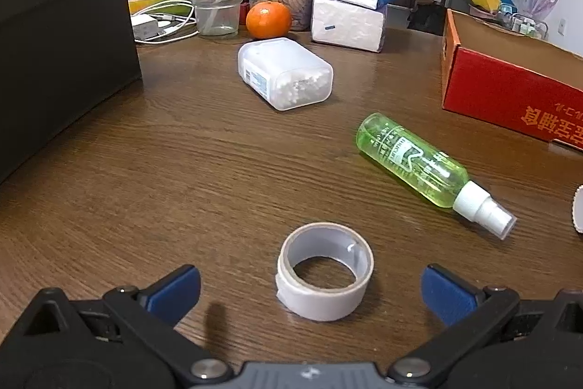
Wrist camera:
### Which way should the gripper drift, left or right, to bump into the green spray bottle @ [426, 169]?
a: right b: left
a

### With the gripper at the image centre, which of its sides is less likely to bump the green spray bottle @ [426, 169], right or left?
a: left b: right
a

